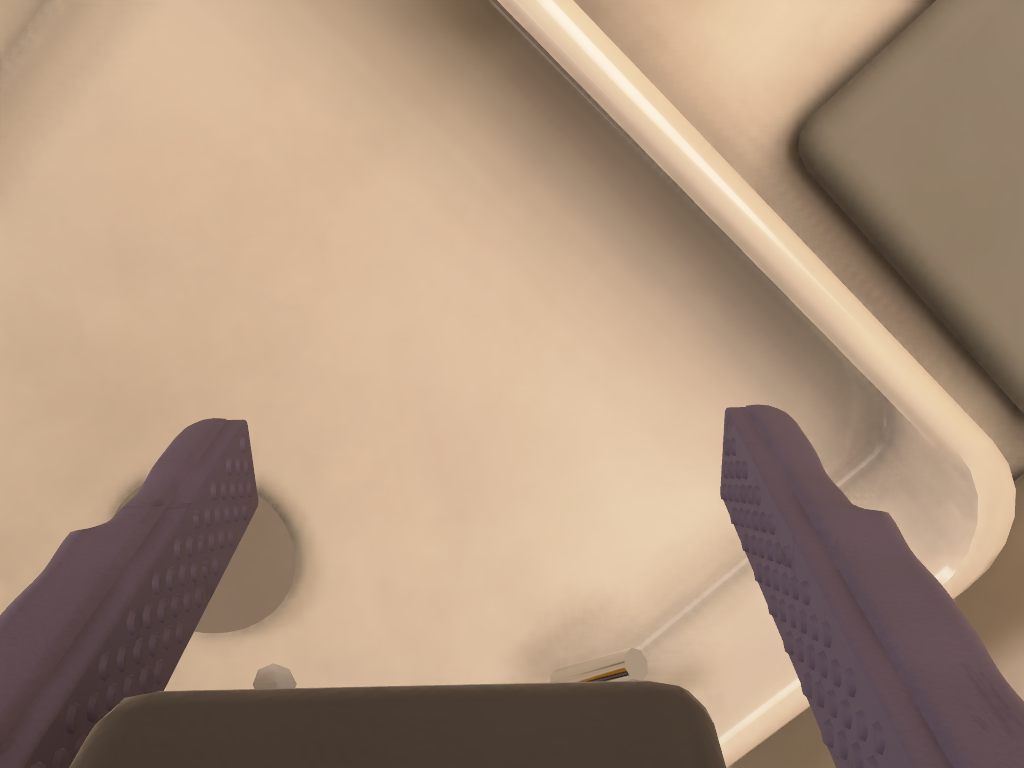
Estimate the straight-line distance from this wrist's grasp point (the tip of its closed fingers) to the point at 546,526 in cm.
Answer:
35.7

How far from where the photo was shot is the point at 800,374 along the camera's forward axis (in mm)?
485

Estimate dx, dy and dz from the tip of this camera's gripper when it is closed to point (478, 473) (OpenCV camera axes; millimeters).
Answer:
(-13, 34, 339)

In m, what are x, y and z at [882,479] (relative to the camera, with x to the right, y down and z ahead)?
(0.185, 0.048, 0.483)

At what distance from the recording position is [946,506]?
0.43m

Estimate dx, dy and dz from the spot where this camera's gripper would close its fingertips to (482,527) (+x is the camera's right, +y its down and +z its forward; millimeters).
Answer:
(-12, 64, 351)

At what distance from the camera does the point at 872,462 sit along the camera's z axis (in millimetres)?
498

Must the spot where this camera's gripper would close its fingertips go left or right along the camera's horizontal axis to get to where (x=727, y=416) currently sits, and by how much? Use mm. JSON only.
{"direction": "right", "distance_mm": 40}

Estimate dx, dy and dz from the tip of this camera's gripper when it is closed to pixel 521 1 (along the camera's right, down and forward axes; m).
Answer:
(0.008, -0.142, 0.158)

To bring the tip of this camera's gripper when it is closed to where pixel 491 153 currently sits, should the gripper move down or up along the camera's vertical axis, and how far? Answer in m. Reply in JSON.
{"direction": "up", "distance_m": 0.119}

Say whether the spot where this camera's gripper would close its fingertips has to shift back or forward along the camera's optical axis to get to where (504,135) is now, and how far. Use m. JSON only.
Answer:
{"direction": "forward", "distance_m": 0.275}

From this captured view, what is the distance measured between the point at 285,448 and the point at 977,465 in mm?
325

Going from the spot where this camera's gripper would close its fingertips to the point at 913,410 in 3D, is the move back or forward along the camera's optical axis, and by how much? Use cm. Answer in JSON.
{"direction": "forward", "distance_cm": 21.5}

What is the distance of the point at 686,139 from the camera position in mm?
344

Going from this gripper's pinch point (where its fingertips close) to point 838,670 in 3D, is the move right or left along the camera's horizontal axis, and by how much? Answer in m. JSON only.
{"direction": "right", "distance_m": 0.040}

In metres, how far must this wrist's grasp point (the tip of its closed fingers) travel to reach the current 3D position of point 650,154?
0.21

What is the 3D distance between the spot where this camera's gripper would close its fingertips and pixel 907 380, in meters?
0.26

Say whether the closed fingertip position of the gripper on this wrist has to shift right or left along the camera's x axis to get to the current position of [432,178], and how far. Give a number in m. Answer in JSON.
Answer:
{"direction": "left", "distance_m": 0.033}

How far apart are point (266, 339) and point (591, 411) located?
0.548 ft

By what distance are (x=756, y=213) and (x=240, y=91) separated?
23.8cm
